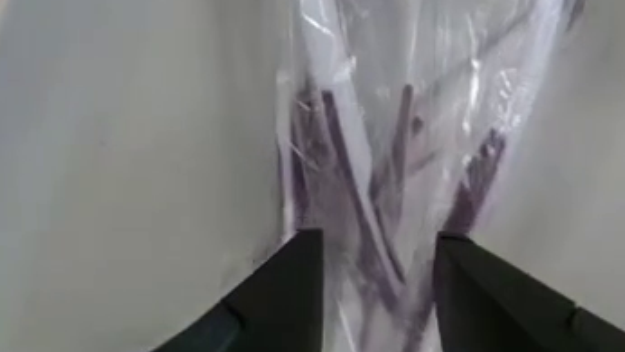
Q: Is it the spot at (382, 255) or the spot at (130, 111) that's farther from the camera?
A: spot at (130, 111)
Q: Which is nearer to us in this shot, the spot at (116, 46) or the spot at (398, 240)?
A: spot at (398, 240)
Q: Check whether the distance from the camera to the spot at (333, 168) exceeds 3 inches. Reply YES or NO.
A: YES
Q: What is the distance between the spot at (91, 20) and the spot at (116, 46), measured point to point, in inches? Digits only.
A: 0.4
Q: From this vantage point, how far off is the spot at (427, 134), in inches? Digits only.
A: 5.5
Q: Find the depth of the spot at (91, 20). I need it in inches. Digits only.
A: 6.1
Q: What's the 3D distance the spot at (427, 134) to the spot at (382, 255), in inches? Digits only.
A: 1.2
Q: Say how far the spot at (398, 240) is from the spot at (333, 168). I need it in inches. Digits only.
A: 0.9
